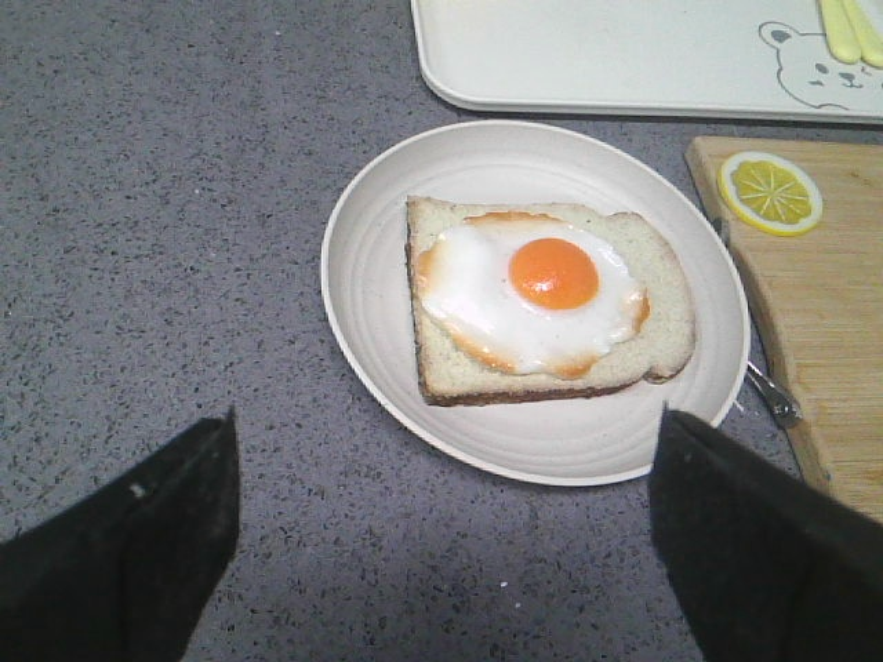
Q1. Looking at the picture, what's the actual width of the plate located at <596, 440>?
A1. 19.5cm

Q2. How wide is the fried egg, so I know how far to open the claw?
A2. 8.8cm

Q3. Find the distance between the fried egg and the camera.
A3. 30.4cm

